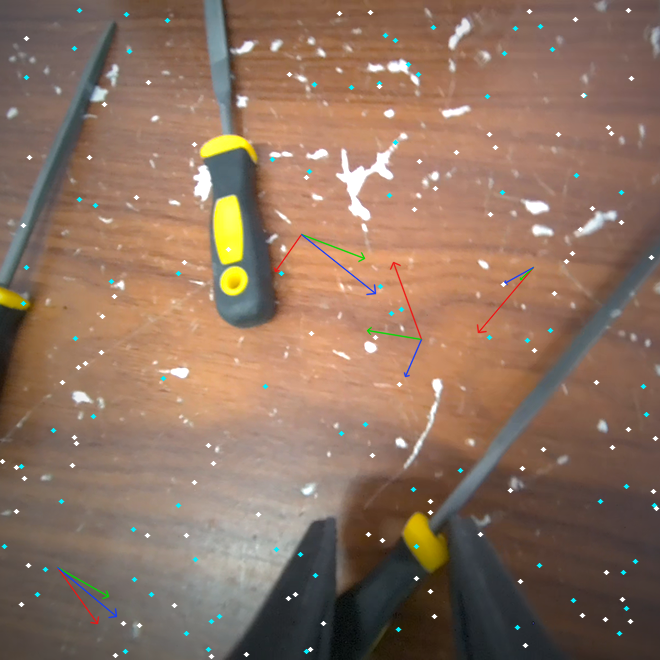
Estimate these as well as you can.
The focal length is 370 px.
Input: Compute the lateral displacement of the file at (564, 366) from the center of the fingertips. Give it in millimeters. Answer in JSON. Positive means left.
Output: {"left_mm": -57}
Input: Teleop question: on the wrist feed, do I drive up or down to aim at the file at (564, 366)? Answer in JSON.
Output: {"estimate": "up"}
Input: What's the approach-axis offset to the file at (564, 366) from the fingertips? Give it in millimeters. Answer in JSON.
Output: {"estimate_mm": 32}
